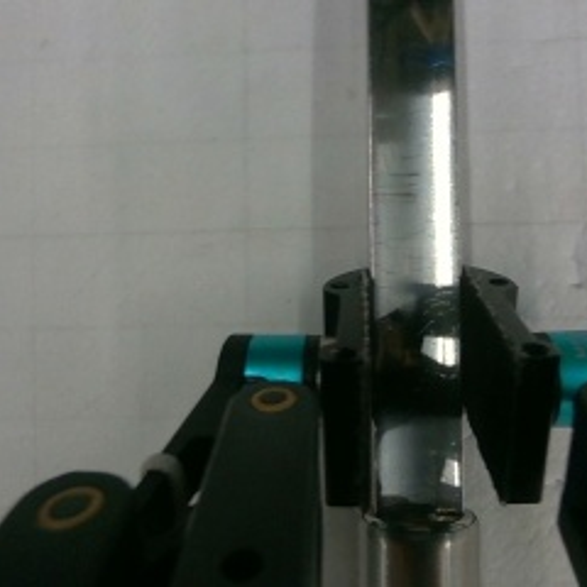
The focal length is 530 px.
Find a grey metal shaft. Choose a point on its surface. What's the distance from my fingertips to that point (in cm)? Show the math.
Where the fingertips would meet: at (400, 324), depth ≈ 11.2 cm
Grey metal shaft: at (414, 218), depth ≈ 9.2 cm
Forward = object depth - fingertip depth = 9.2 - 11.2 = -2.0 cm
Right of the fingertips ≈ 0.1 cm
Down from the fingertips ≈ -1.9 cm
Total distance = √(forward² + right² + down²) = √((-2.0)² + 0.1² + (-1.9)²) = 2.8 cm
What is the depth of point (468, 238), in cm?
11.2
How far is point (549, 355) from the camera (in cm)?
6.7
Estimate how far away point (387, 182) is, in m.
0.094
